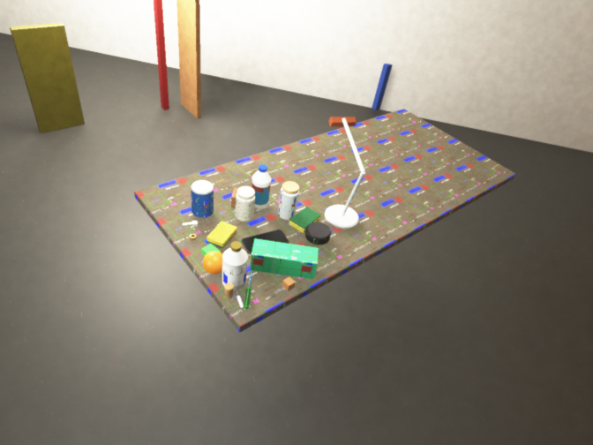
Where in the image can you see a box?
[284, 259]

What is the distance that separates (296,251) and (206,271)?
0.275 meters

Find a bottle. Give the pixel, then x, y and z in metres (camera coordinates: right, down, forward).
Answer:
(235, 266), at (-0.170, 0.121, 1.202)

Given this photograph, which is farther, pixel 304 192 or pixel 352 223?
pixel 304 192

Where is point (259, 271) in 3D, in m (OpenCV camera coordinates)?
(-0.113, 0.150, 1.334)

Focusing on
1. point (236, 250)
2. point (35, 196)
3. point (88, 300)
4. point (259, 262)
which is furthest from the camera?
point (35, 196)

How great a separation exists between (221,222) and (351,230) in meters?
0.456

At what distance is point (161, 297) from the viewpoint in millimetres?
1981

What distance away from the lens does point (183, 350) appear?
1798mm

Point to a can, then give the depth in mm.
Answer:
(202, 199), 1422 mm

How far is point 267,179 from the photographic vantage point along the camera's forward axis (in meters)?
1.496

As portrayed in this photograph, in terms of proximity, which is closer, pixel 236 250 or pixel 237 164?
pixel 236 250

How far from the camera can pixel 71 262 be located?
2.058m

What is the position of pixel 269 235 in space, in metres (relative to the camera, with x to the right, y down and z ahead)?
(-0.091, 0.043, 1.451)

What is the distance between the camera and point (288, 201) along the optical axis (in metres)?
1.472

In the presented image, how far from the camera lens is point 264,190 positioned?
1509mm

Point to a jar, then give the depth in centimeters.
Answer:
(244, 203), 143.8 centimeters

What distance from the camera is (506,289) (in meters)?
2.320

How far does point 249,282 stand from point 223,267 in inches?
3.98

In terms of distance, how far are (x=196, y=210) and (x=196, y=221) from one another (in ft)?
0.117

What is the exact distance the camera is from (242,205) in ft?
4.737
